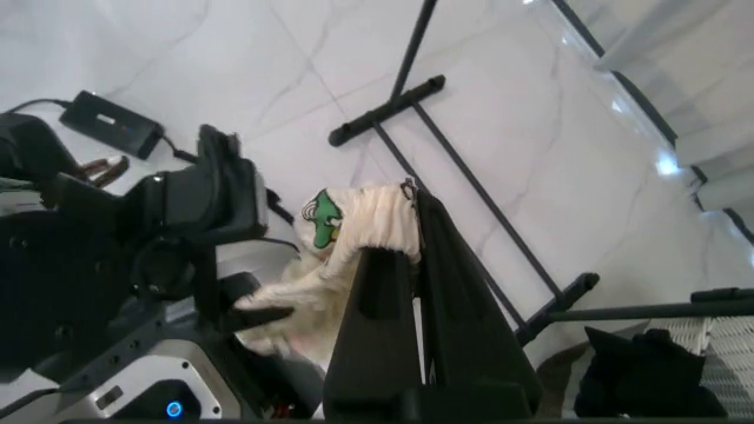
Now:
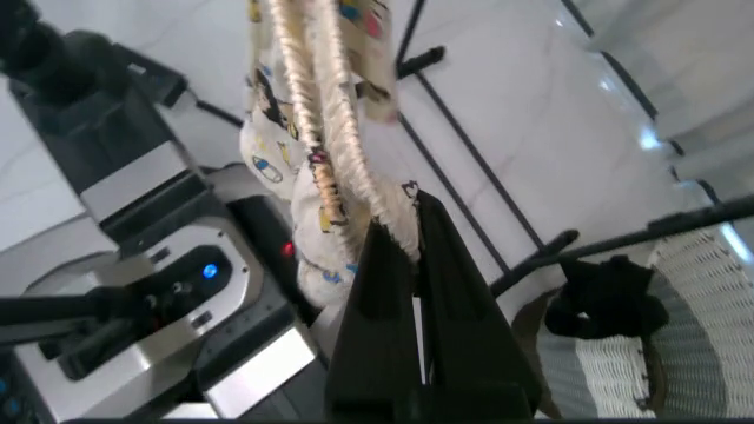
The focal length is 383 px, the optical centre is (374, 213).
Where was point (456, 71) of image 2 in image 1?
[457, 102]
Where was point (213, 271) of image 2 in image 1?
[178, 409]
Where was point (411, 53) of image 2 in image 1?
[409, 85]
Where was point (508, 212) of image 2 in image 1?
[520, 256]
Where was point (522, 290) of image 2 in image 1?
[540, 344]
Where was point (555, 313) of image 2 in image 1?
[587, 404]
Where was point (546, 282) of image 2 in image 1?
[565, 335]
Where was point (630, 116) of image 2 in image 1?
[647, 140]
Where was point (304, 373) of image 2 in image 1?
out of view
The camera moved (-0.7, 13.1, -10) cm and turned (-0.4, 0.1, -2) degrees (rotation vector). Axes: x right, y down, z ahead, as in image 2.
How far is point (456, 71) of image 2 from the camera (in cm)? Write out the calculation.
Match in image 1: (457, 102)
Lens distortion: small
Corrected for the turn = (457, 102) rotated by (0.4, -0.1, 2) degrees = (460, 102)
Disparity in y = 102 - 71 = 31 px
Pixels from centre = 102 - 213 = -111 px
Depth = (focal length × move down - pixels from centre × move ahead) / disparity = (383 × 13.1 - (-111) × (-10)) / 31 = (5017.3 - 1110) / 31 = 3907.3 / 31 = 126.0 cm
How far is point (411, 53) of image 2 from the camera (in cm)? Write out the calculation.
Match in image 1: (409, 85)
Lens distortion: small
Corrected for the turn = (409, 85) rotated by (0.4, -0.1, 2) degrees = (413, 83)
Disparity in y = 83 - 53 = 30 px
Pixels from centre = 83 - 213 = -130 px
Depth = (focal length × move down - pixels from centre × move ahead) / disparity = (383 × 13.1 - (-130) × (-10)) / 30 = (5017.3 - 1300) / 30 = 3717.3 / 30 = 123.9 cm
